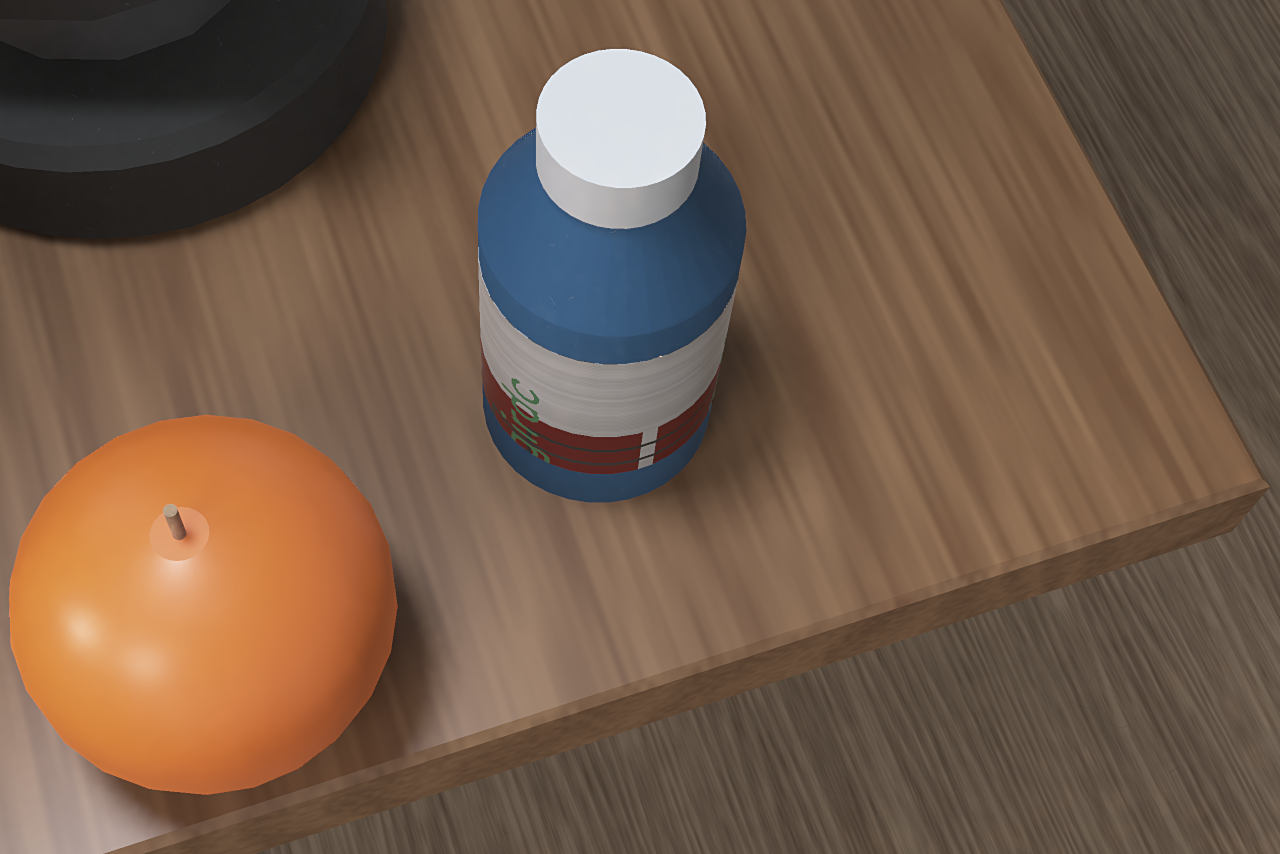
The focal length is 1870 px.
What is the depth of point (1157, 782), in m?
1.253
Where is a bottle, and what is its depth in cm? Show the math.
Location: (606, 280)
Edge pixels: (479, 276), (738, 276)
Size in pixels = 738 - 479 = 259 px
Actual size ~ 5.0 cm
Distance from the camera = focal length * actual size / size in pixels = 1870 * 5.0 / 259 = 36.1 cm
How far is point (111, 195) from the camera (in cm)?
41.8
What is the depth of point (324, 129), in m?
0.441
